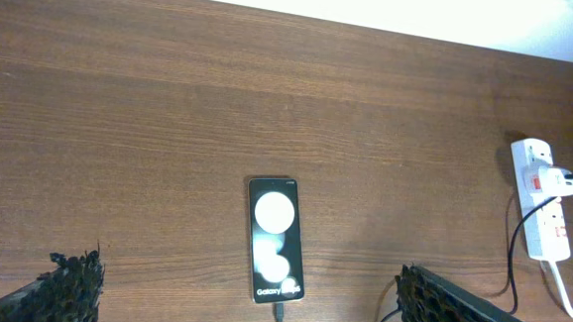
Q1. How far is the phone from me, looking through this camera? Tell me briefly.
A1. 449 mm, roughly.

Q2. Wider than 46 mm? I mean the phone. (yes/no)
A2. yes

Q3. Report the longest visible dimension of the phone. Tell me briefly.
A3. Approximately 165 mm.

